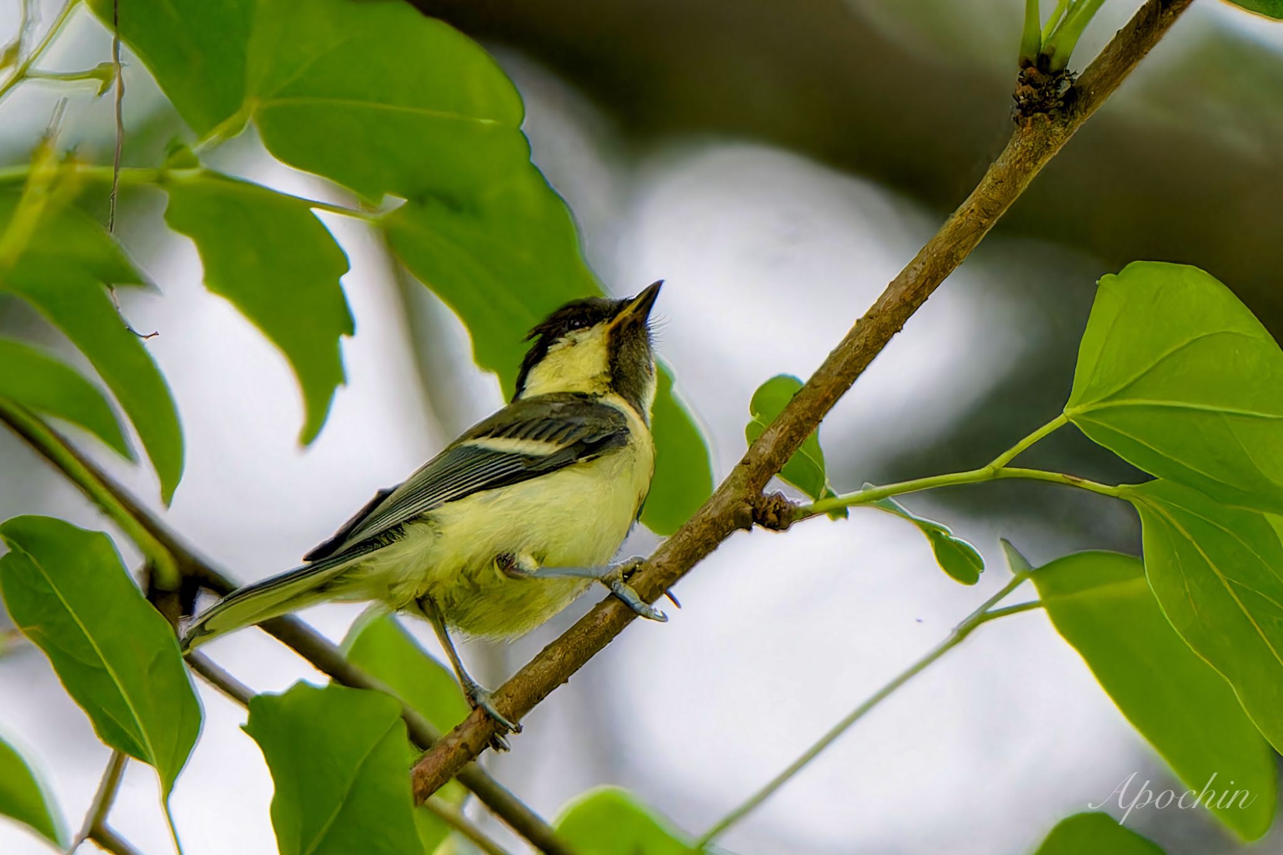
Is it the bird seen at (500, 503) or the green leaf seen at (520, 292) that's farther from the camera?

The bird

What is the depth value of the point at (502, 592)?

453 mm

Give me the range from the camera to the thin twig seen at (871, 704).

353 mm

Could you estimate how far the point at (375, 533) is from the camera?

442 mm

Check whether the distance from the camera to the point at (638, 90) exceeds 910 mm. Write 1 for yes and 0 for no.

0

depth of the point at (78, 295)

334 mm

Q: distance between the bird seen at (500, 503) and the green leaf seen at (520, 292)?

103 mm

